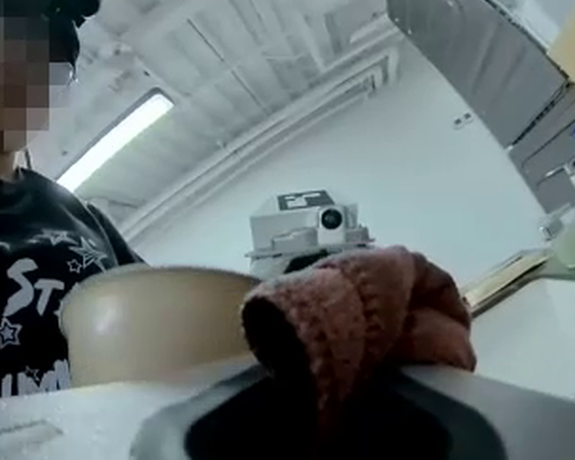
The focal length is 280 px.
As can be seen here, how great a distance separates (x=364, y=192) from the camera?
8.402 feet

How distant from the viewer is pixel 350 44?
79.18 inches

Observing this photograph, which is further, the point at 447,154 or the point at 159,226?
the point at 159,226

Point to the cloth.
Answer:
[362,305]

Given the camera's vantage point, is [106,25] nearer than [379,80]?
Yes

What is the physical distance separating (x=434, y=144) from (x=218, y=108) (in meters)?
2.021

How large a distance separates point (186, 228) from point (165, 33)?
84.67 inches

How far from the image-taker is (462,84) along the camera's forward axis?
91.1 cm

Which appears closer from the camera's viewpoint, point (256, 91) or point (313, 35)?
point (313, 35)

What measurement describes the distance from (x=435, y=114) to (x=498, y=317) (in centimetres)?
251.5

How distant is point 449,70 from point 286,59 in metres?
1.721

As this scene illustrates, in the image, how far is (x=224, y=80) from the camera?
7.301 feet

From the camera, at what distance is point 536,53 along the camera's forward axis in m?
0.499

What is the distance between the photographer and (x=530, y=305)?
1.283 feet

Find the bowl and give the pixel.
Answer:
(148, 320)

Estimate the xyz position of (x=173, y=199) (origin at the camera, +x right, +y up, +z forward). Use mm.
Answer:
(-1197, 305, 2913)

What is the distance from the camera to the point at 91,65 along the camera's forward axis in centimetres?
149.5

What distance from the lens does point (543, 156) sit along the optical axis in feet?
2.252

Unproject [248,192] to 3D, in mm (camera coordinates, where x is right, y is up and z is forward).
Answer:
(-410, 394, 2993)
